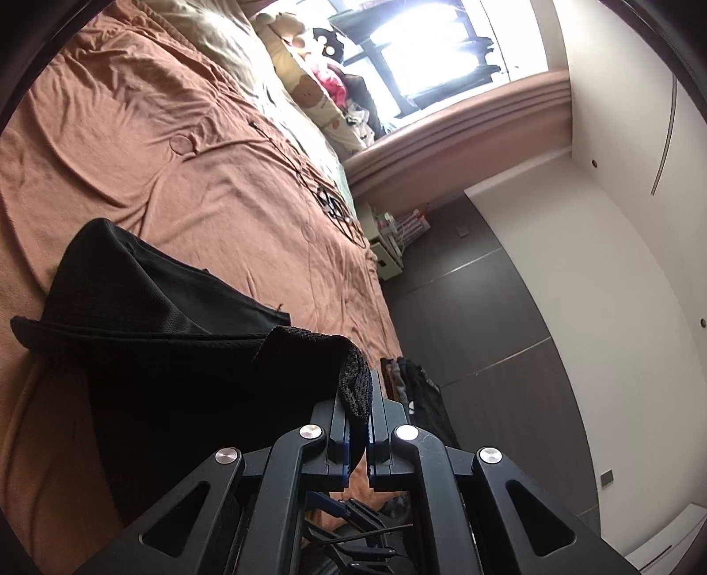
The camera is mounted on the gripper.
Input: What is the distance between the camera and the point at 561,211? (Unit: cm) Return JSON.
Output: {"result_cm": 143.1}
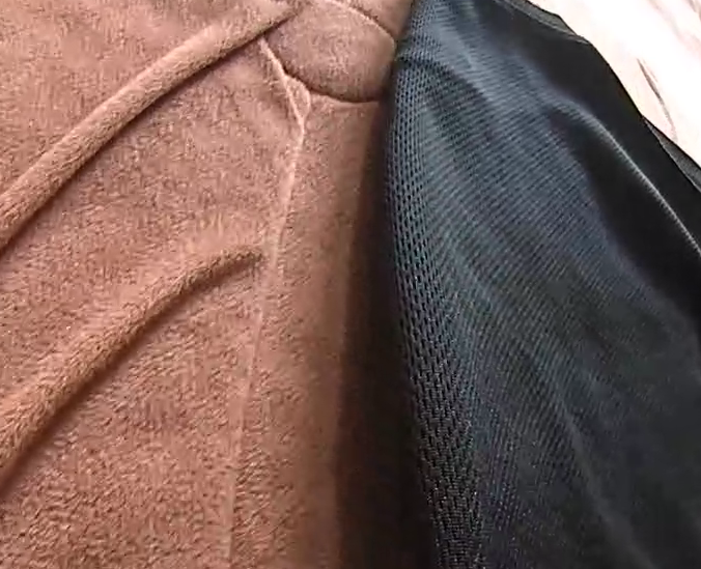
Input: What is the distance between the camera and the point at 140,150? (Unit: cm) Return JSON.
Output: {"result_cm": 14.8}
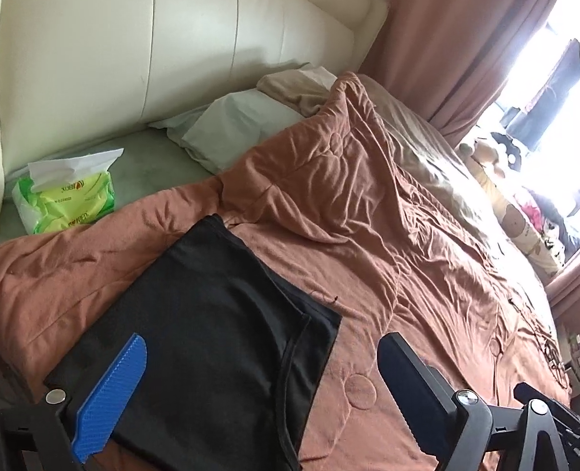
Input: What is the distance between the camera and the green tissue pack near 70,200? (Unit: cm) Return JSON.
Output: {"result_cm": 29.4}
